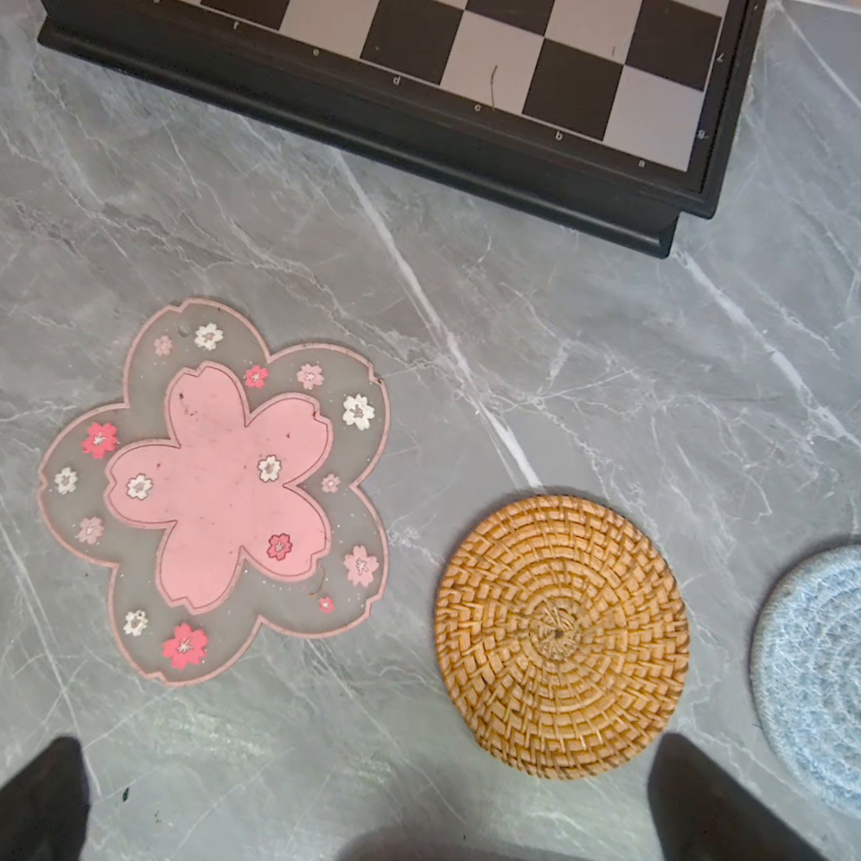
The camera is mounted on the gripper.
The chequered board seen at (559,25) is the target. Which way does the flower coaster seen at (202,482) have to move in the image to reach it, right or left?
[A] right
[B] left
A
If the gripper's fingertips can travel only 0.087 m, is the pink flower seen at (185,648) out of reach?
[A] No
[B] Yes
B
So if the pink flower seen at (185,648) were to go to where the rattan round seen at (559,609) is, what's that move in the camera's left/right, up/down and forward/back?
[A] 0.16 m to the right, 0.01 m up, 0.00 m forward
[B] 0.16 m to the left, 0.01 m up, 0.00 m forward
A
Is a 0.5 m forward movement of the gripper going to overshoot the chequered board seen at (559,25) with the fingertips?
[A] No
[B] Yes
B
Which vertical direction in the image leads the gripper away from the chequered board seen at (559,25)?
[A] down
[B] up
A
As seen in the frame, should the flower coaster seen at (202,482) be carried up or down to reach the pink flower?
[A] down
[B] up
A
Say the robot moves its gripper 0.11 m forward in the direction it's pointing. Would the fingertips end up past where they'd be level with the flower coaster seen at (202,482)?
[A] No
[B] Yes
A
